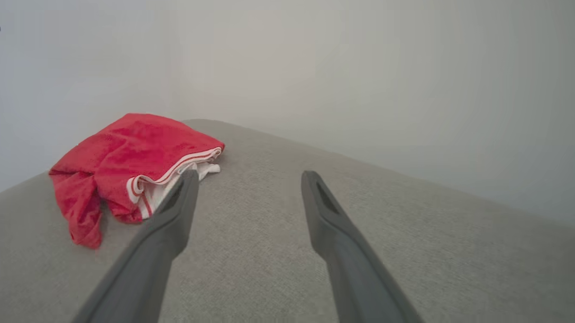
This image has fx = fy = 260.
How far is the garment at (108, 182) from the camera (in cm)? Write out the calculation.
Actual size ≈ 20.2 cm
Edges: (61, 211), (195, 131)
Apparent size = √((195 − 61)² + (211 − 131)²) = 156 px
Distance from the camera = focal length × actual size ÷ apparent size = 260 × 20.2 ÷ 156 = 33.7 cm
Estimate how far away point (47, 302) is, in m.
0.236
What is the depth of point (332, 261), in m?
0.077
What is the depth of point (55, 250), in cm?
29.1
